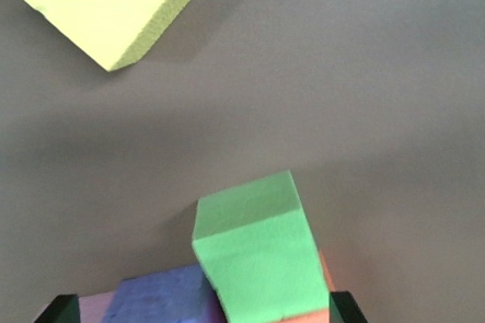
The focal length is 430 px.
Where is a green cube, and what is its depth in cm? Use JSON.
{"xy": [254, 245], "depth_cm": 21.2}
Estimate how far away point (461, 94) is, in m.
0.250
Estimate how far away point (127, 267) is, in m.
0.290
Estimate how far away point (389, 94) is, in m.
0.252
